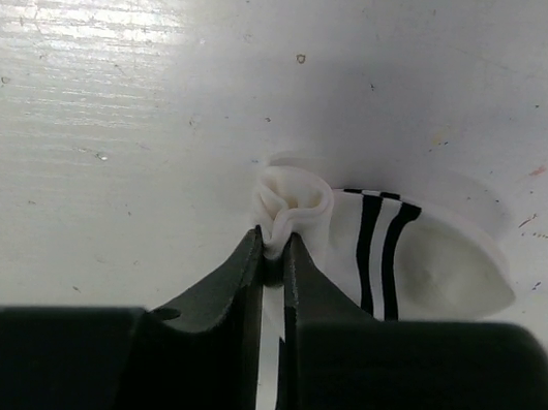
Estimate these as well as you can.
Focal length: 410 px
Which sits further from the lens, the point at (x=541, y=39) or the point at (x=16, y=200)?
The point at (x=16, y=200)

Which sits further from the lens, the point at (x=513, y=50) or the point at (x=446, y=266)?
The point at (x=446, y=266)

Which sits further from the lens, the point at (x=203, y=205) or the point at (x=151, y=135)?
The point at (x=203, y=205)

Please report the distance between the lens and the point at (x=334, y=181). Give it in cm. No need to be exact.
Around 15 centimetres

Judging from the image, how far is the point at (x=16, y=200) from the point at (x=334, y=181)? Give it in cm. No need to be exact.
Around 12 centimetres

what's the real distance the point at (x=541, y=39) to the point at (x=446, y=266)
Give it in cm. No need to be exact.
Around 9 centimetres

